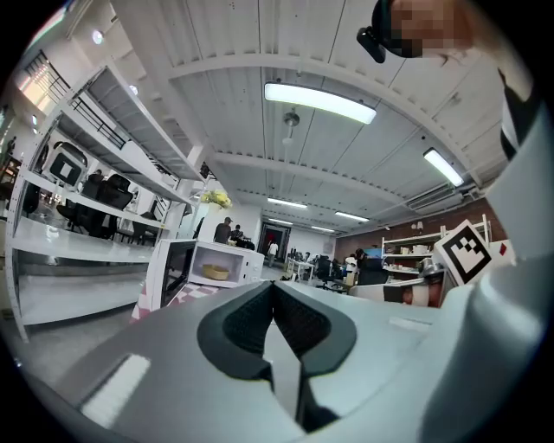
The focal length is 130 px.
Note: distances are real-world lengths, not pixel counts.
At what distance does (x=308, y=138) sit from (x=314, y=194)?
80.57 inches

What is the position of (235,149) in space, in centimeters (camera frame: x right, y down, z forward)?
(-81.7, -152.6, 260.6)

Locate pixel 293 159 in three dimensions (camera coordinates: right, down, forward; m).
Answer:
(0.431, -1.245, 2.584)

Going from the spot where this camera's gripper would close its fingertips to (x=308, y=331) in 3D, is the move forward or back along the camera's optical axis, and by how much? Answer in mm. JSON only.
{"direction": "back", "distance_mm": 49}

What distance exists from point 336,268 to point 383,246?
1731mm

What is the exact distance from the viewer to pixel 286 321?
8.2 centimetres

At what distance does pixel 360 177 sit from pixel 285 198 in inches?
100.10

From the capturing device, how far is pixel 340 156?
214.9 cm

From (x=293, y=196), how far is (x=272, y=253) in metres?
2.29

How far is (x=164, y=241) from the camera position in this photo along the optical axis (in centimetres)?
31.5

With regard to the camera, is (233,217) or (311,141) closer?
(311,141)

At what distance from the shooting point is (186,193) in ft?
6.83

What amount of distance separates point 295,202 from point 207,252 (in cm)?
323.3

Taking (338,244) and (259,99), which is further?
(338,244)

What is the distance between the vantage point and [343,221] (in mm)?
4872

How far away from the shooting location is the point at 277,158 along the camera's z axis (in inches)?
105.38

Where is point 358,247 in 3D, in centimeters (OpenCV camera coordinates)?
(325.1, 107.4, 440.4)

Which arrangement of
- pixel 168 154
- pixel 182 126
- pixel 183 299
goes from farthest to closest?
pixel 182 126, pixel 168 154, pixel 183 299

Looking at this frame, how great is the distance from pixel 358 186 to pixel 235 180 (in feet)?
11.37

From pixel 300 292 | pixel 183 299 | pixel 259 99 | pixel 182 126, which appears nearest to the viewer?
pixel 300 292

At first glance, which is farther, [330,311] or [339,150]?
[339,150]

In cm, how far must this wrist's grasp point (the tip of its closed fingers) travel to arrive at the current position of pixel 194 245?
67.5

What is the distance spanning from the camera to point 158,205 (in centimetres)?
331.3

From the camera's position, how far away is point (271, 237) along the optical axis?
5.07 metres

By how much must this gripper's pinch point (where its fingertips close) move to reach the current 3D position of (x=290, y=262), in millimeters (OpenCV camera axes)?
(637, 1601, 4656)

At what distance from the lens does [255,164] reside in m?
2.73

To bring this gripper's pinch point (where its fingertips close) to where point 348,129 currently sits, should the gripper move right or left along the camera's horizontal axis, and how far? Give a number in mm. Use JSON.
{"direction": "right", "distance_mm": 1111}
